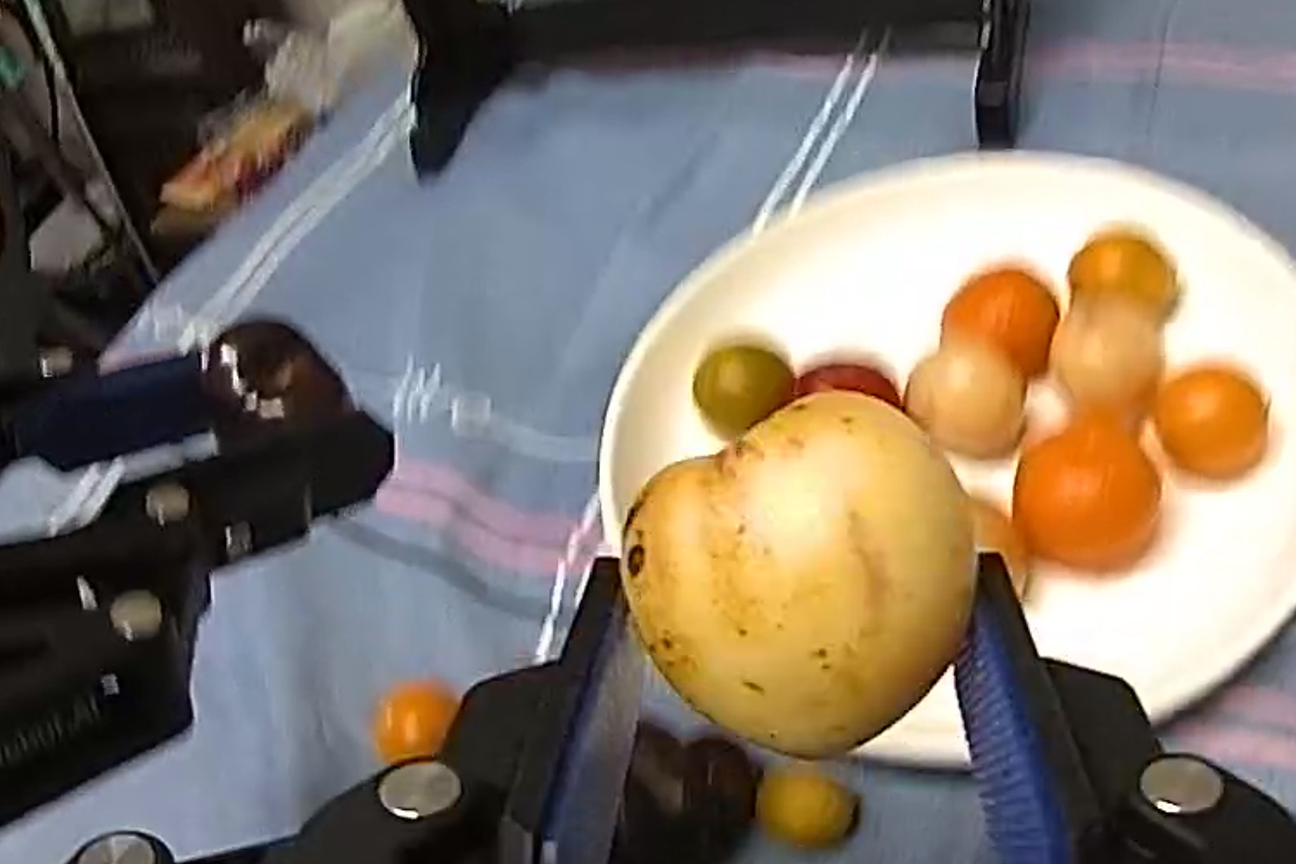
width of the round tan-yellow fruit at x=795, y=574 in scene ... 3.6 cm.
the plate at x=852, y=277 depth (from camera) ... 43.2 cm.
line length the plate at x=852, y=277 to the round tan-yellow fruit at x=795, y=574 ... 33.7 cm.
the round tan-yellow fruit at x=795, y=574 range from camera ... 9.8 cm.
